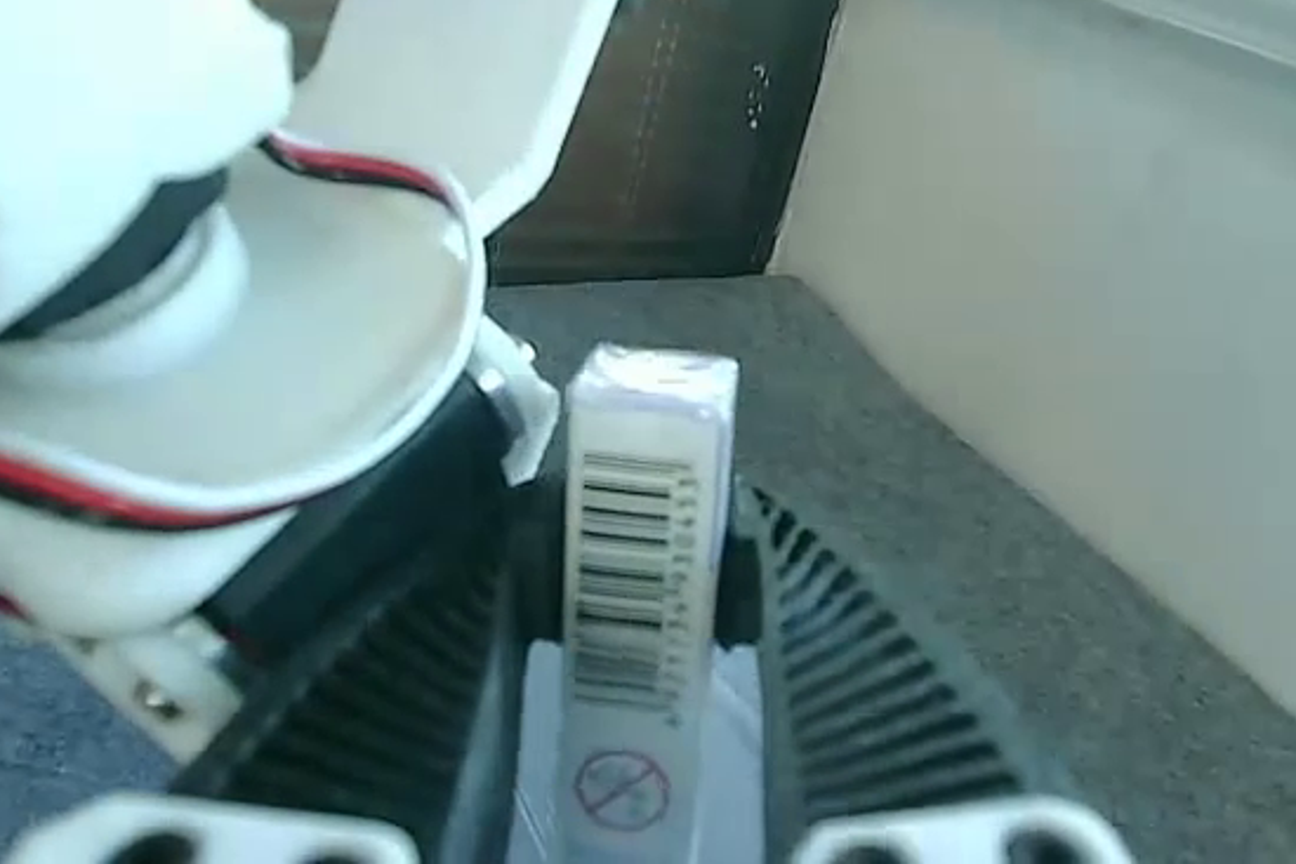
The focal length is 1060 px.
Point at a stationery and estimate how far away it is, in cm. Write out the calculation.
Location: (646, 547)
Opposite edges: (562, 602), (713, 613)
Apparent size = sqrt((713 - 562)**2 + (613 - 602)**2) = 151 px
True size ~ 1.6 cm
Distance = focal length * true size / apparent size = 1060 * 1.6 / 151 = 11.2 cm
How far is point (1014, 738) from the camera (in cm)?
8.4
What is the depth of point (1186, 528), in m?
0.485
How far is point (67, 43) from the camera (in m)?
0.081
